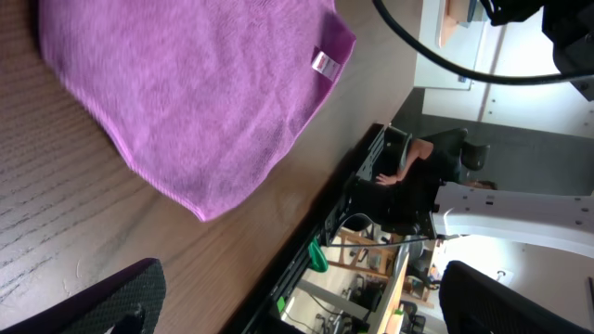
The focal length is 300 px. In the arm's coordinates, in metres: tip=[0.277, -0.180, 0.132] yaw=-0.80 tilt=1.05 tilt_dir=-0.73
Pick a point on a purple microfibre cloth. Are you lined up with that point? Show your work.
Purple microfibre cloth: at (195, 80)
Going straight down, the gripper lands at: (64, 176)
Offset right in the image ≈ 0.094 m
Offset up in the image ≈ 0.041 m
Image right, in the arm's axes = (cos(yaw), sin(yaw)) = (cos(-0.80), sin(-0.80)) = (0.697, -0.717)
Image up, in the arm's axes = (-sin(yaw), cos(yaw)) = (0.717, 0.697)
Move = offset right × image right + offset up × image up = 0.094 × (0.697, -0.717) + 0.041 × (0.717, 0.697) = (0.095, -0.039) m
Target = tip + move = (0.277, -0.180) + (0.095, -0.039) = (0.372, -0.219) m
Distance to move = √(0.095² + (-0.039)²) = 0.103 m
Lined up (within 0.02 m)? 0.103 ≥ 0.02, so no
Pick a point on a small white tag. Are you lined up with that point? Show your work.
Small white tag: at (325, 65)
Going straight down, the gripper lands at: (64, 176)
Offset right in the image ≈ 0.274 m
Offset up in the image ≈ 0.043 m
Image right, in the arm's axes = (cos(yaw), sin(yaw)) = (cos(-0.80), sin(-0.80)) = (0.697, -0.717)
Image up, in the arm's axes = (-sin(yaw), cos(yaw)) = (0.717, 0.697)
Move = offset right × image right + offset up × image up = 0.274 × (0.697, -0.717) + 0.043 × (0.717, 0.697) = (0.222, -0.166) m
Target = tip + move = (0.277, -0.180) + (0.222, -0.166) = (0.499, -0.346) m
Distance to move = √(0.222² + (-0.166)²) = 0.277 m
Lined up (within 0.02 m)? 0.277 ≥ 0.02, so no
